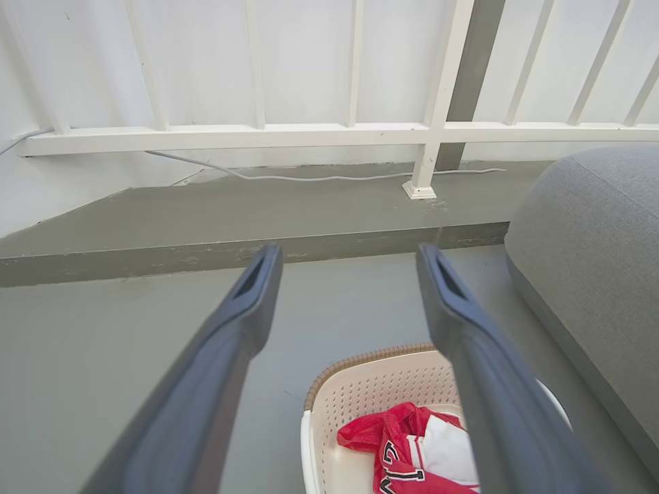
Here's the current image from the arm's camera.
[request] Guess how far the jersey at pixel (410, 449) is from the lens.
[reply] 16.6 inches
[request] Depth reading at point (630, 374)?
[reply] 16.5 inches
[request] Where along the depth axis is point (629, 38), counting from the camera?
[reply] 34.6 inches
